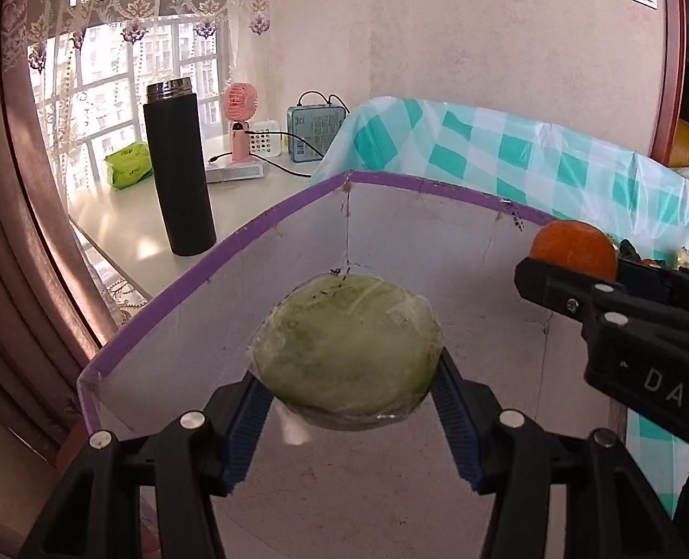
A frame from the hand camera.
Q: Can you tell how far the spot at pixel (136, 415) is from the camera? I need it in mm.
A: The depth is 173 millimeters.
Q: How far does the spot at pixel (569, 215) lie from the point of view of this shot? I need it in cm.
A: Roughly 47.1 centimeters from the viewpoint.
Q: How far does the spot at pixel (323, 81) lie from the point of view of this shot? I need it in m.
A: I'd estimate 0.822 meters.
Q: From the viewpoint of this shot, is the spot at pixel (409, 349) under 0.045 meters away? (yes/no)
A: no
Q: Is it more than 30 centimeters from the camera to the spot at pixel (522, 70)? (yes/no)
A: yes
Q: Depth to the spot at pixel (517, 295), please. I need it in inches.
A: I'd say 12.3 inches.
